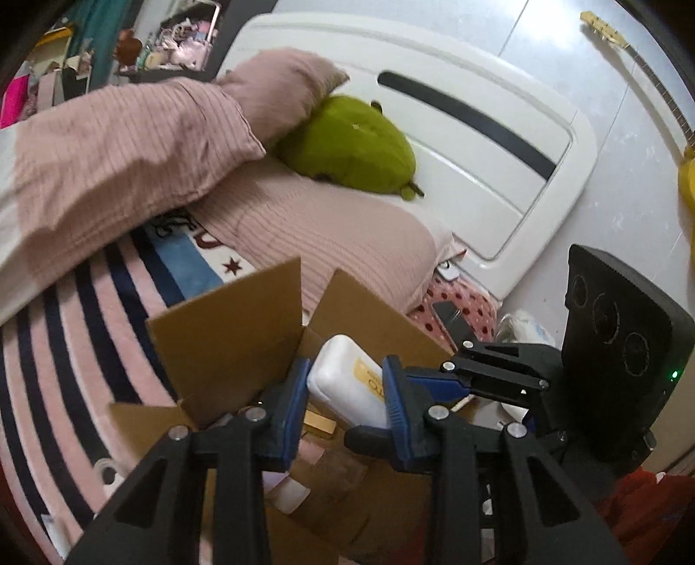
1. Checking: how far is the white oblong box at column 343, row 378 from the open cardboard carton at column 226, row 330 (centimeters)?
about 10.9 cm
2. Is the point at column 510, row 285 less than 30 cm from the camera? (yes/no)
no
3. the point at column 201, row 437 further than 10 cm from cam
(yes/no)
no
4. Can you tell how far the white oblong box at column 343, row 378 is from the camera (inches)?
about 4.2 in
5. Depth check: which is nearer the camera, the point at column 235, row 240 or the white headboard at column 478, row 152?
the point at column 235, row 240
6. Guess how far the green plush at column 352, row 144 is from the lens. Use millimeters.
about 506 mm
